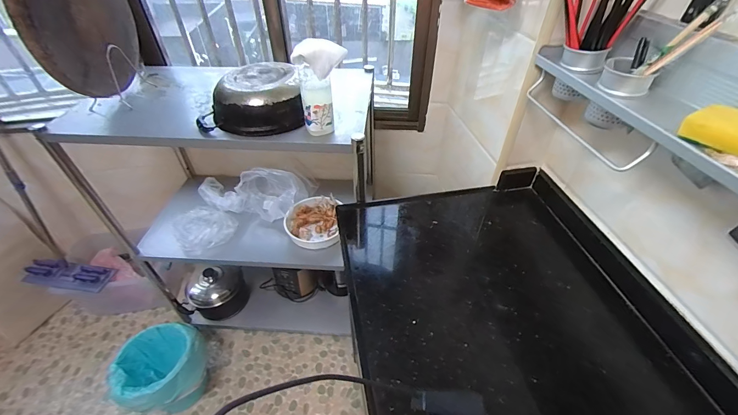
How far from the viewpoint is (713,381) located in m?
0.53

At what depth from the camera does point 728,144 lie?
39.0 centimetres

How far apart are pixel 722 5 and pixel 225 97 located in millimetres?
864

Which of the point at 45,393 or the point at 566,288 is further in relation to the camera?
the point at 45,393

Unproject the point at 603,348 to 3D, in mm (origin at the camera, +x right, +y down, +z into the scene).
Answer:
(413, 248, 581)

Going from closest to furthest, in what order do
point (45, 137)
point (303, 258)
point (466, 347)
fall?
point (466, 347) → point (45, 137) → point (303, 258)

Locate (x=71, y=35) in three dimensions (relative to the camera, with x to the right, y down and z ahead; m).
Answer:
(-0.638, -0.369, 0.709)

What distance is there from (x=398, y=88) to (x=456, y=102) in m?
0.54

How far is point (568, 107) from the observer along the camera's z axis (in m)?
0.75

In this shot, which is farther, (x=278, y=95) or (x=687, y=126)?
(x=278, y=95)

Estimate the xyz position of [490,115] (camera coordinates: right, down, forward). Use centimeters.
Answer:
(34.5, -26.2, 94.2)

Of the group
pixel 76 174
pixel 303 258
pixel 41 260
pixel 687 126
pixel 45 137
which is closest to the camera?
pixel 687 126

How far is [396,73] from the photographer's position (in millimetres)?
1528

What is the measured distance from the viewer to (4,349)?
53.42 inches

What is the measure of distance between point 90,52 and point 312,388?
1.22 m

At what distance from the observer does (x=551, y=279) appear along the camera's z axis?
70.2 cm

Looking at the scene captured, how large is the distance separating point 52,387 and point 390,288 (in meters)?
1.49

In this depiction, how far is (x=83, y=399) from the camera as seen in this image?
4.064 ft

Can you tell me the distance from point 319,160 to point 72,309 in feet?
4.27

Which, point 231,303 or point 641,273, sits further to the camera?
point 231,303

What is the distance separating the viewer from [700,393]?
0.54 m

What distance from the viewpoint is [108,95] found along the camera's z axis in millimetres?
841

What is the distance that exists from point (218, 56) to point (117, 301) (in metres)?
1.19
